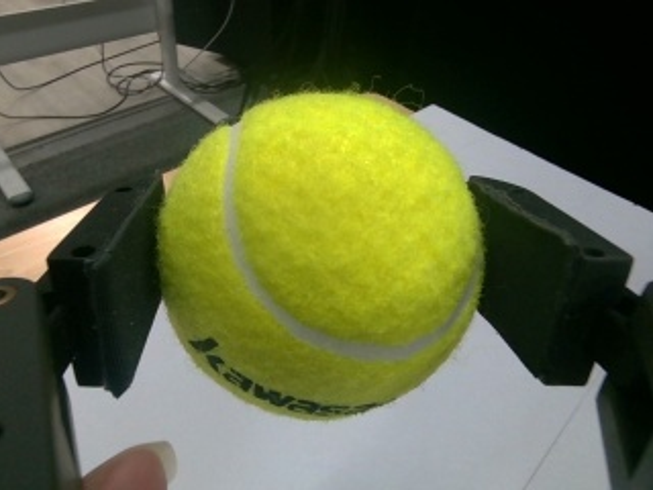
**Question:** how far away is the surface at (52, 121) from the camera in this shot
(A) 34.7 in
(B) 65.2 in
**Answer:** B

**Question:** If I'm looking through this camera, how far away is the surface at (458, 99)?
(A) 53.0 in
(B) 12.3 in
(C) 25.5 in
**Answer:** A

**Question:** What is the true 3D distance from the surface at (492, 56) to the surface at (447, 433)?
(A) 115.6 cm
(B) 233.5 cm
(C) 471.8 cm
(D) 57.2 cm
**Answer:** A

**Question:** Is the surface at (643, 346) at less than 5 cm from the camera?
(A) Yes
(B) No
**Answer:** B

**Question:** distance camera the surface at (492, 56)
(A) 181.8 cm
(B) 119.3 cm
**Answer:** B

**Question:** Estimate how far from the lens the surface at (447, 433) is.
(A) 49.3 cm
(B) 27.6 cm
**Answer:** B

